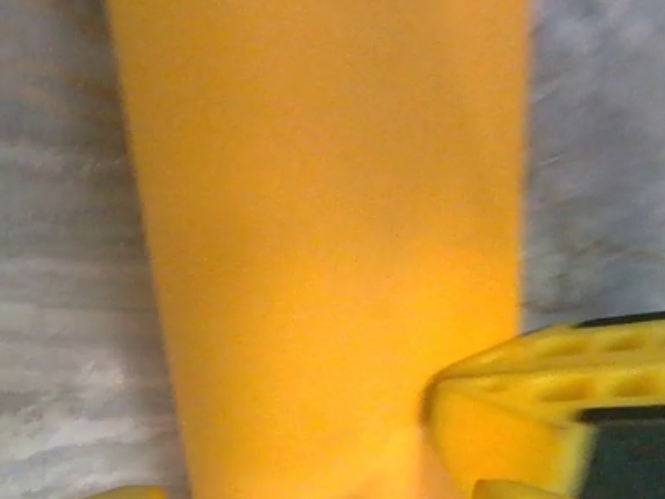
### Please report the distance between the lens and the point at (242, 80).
About 105 millimeters.

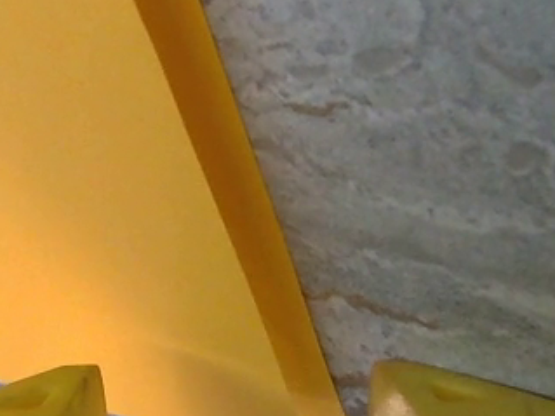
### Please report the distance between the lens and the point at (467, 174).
About 73 millimeters.

